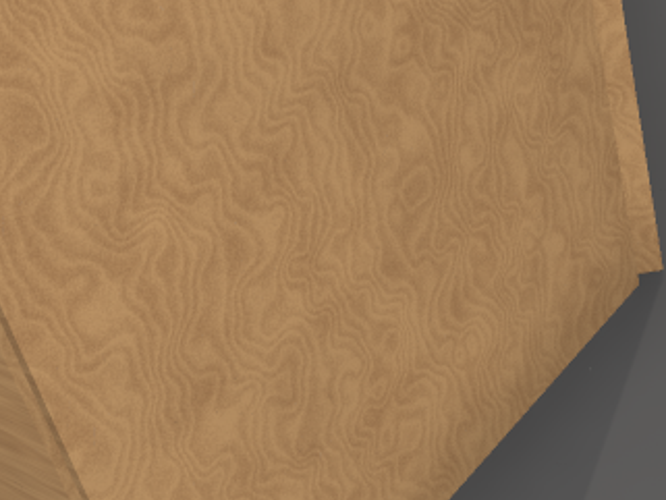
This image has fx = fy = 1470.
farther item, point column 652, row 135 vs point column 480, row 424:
point column 652, row 135
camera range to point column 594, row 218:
605 mm
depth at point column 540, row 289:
584 mm
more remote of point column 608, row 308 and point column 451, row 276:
point column 608, row 308
